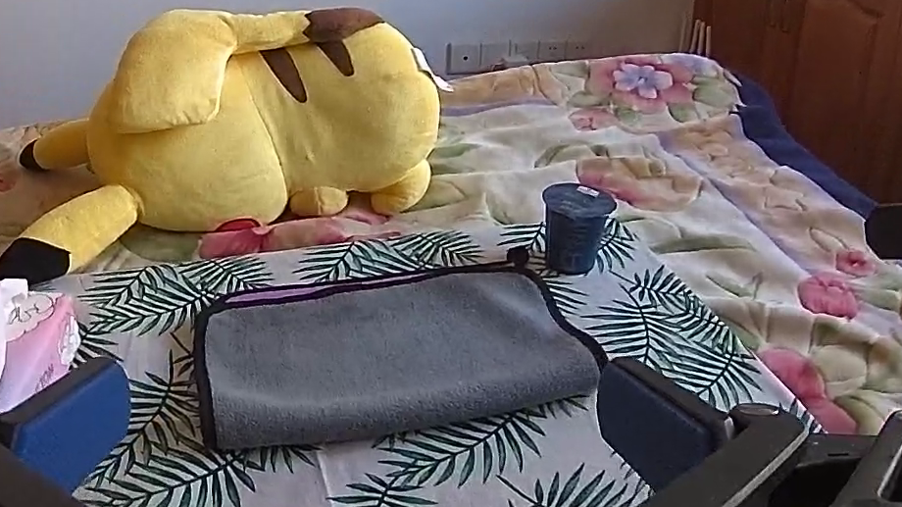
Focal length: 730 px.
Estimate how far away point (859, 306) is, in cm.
60.1
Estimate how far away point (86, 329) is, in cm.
56.1
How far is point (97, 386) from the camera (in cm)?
12.1
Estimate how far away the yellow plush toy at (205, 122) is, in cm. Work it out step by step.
True size ≈ 22.3 cm
Endpoints: (184, 10), (225, 222)
Apparent size = √((225 − 184)² + (222 − 10)²) = 216 px
Distance from the camera = focal length × true size ÷ apparent size = 730 × 22.3 ÷ 216 = 75.4 cm
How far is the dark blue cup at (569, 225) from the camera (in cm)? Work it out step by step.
True size ≈ 8.3 cm
Endpoints: (555, 272), (583, 185)
Apparent size = √((583 − 555)² + (272 − 185)²) = 91 px
Distance from the camera = focal length × true size ÷ apparent size = 730 × 8.3 ÷ 91 = 66.6 cm
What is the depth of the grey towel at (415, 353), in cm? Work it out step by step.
True size ≈ 28.6 cm
Endpoints: (198, 376), (586, 336)
Apparent size = √((586 − 198)² + (376 − 336)²) = 390 px
Distance from the camera = focal length × true size ÷ apparent size = 730 × 28.6 ÷ 390 = 53.5 cm
